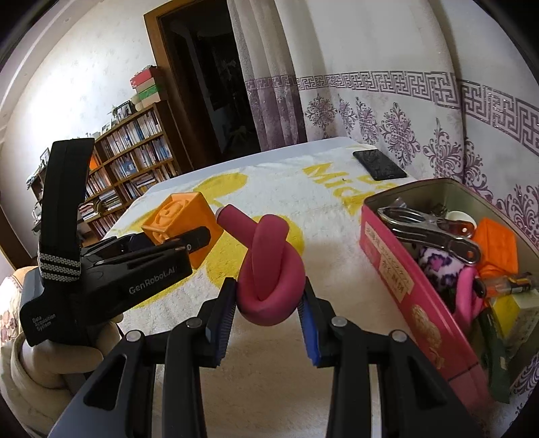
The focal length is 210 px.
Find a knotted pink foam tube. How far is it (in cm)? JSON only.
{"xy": [266, 270], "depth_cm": 10.7}
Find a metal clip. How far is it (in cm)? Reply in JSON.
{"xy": [435, 229], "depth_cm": 13.7}
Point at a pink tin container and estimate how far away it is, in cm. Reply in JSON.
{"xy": [401, 280], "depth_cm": 14.8}
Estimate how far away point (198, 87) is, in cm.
224.5
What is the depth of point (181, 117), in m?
1.529
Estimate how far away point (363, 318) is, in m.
0.161
